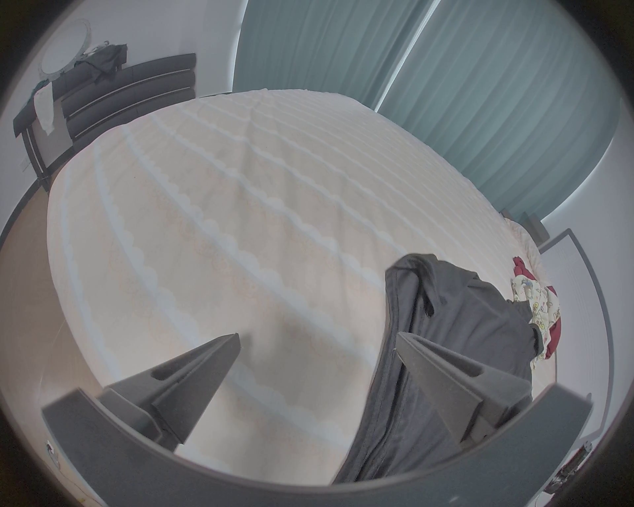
camera-to-point 426,326 distance (centimetres)	17.7
farthest of point 323,102 and point 401,392	point 323,102
point 243,136 z-depth (centimetres)	27.1
camera-to-point 410,304 distance (centimetres)	18.4
